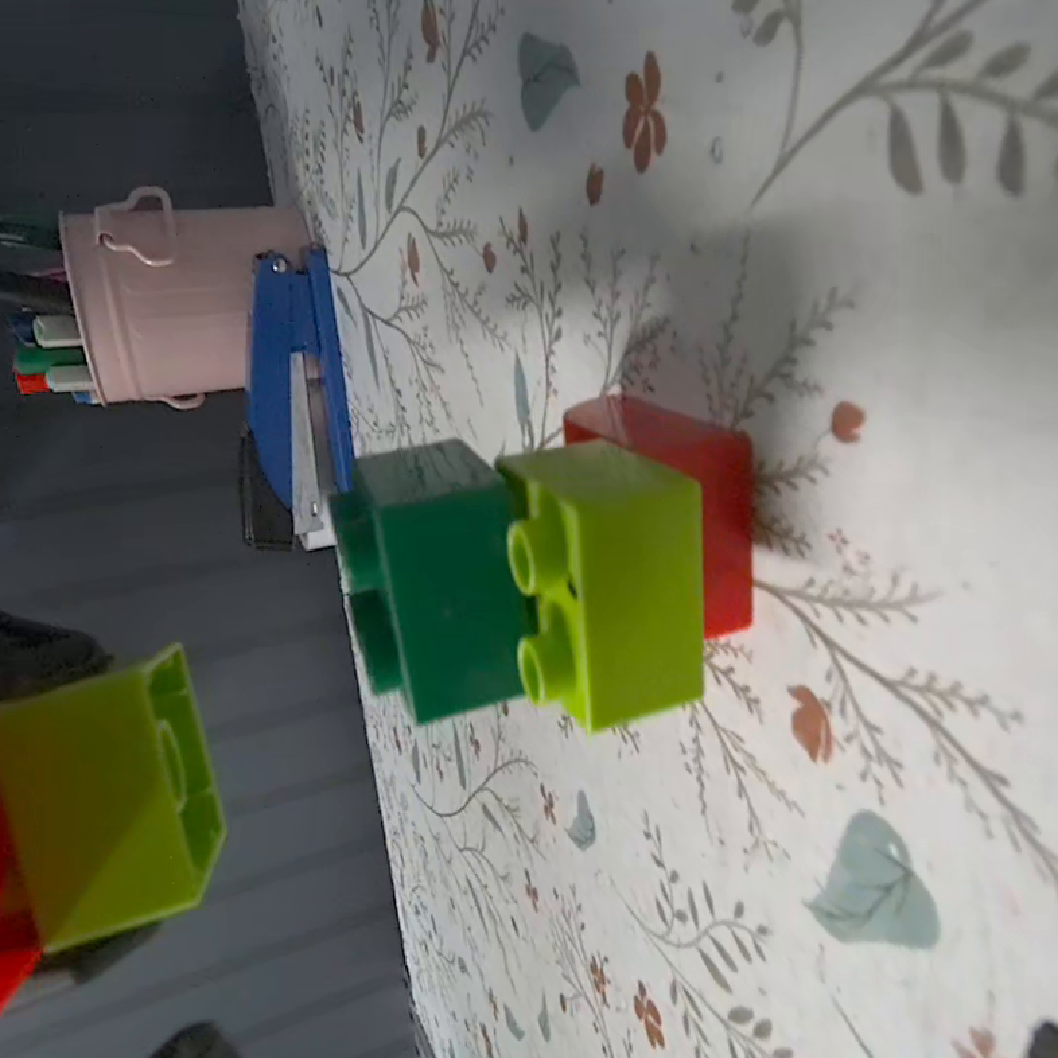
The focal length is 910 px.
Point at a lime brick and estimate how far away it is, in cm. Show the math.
Location: (102, 798)
Endpoints: (75, 683), (152, 924)
Size in the image = √((152 - 75)² + (924 - 683)²) = 253 px
True size ≈ 3.1 cm
Distance from the camera = focal length × true size / size in the image = 910 × 3.1 / 253 = 11.2 cm
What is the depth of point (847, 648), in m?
0.13
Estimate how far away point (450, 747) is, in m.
0.40
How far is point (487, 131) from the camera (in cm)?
22.4
